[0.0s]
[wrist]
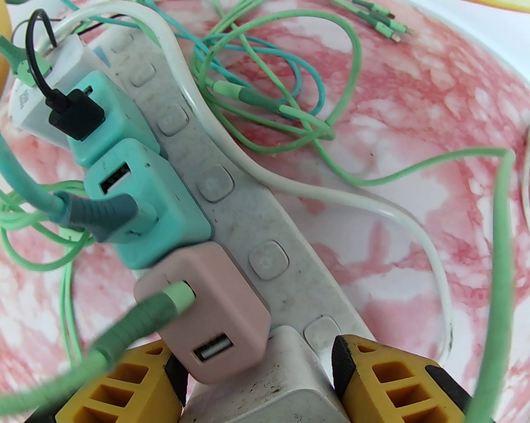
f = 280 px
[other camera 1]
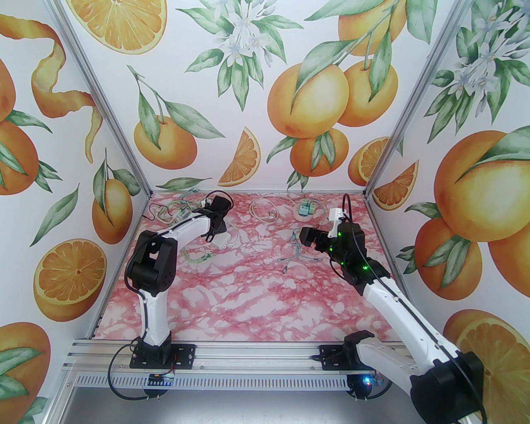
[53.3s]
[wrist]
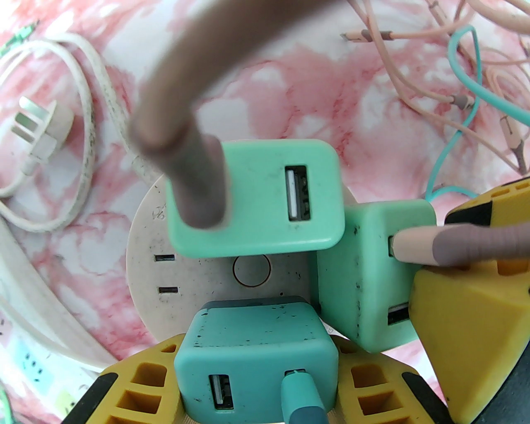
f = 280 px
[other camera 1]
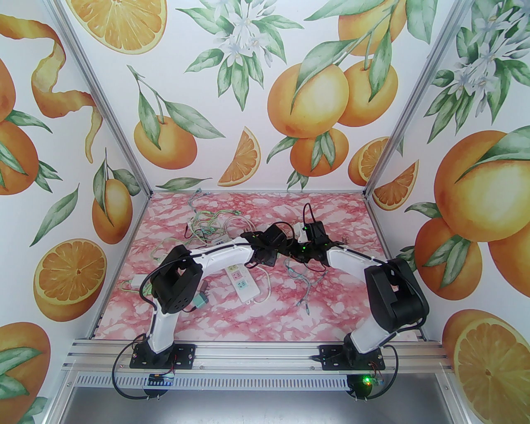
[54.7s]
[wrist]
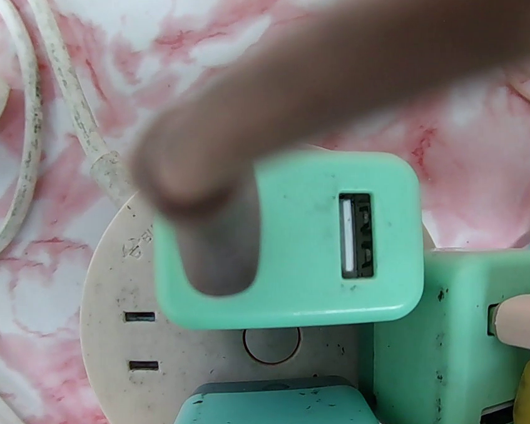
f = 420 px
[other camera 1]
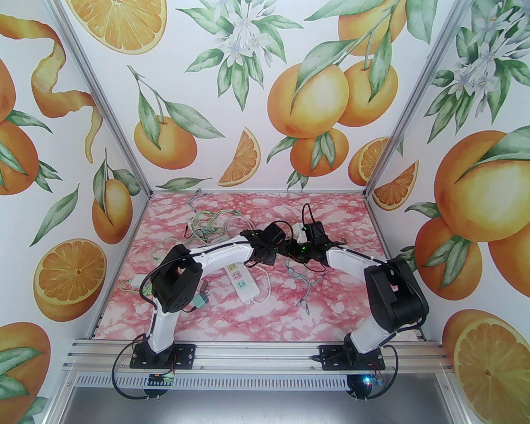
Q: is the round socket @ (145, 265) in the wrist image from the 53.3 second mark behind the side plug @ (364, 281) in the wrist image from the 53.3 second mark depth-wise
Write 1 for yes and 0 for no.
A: 1
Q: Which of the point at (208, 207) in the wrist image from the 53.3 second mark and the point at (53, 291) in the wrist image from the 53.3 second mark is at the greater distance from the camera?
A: point at (53, 291) in the wrist image from the 53.3 second mark
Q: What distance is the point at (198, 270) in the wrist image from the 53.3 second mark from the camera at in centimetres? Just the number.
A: 9.3
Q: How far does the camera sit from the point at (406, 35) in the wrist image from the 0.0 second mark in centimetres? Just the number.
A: 16.1
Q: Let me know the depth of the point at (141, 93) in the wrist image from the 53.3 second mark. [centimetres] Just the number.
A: 13.6
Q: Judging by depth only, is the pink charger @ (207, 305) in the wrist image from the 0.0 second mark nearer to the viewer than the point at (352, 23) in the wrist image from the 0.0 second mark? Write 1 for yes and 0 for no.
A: 1
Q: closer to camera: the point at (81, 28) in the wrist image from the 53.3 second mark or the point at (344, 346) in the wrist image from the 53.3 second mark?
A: point at (344, 346) in the wrist image from the 53.3 second mark
